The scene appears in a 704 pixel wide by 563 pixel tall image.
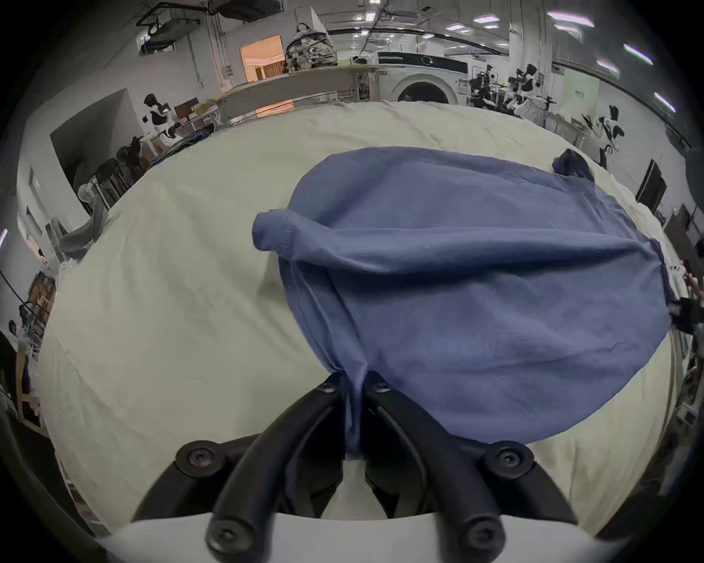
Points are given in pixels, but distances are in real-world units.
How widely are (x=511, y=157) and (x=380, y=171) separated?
9.97 inches

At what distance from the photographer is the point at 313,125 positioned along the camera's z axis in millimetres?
356

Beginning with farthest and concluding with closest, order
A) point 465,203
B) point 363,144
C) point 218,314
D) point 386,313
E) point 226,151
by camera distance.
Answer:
point 226,151, point 363,144, point 465,203, point 386,313, point 218,314

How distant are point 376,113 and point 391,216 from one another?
416mm

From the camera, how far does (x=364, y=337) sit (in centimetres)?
14.5

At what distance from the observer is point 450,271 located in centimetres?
15.7

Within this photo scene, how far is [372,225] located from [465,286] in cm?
9.6

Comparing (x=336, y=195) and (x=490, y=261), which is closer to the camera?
(x=490, y=261)

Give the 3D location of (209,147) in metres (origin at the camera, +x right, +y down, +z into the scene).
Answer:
(-0.380, -0.358, 0.394)

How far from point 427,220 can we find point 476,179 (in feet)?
0.359

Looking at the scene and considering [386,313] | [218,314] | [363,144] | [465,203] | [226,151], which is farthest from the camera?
[226,151]

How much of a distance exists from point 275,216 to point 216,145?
484 mm

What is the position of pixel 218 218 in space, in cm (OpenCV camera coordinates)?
(-13.6, -6.5, 17.9)

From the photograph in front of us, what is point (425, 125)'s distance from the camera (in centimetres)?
32.1

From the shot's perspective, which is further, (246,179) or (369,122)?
(369,122)

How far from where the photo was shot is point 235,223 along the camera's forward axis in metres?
0.171

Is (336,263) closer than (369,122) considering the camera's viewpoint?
Yes

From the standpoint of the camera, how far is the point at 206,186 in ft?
0.755

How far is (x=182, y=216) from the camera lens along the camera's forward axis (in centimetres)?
19.5

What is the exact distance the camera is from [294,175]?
0.693 ft

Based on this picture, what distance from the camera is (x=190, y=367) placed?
10.2 cm

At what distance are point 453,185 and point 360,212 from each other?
4.55 inches

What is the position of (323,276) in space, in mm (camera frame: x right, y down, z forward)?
(-23, -5, 164)
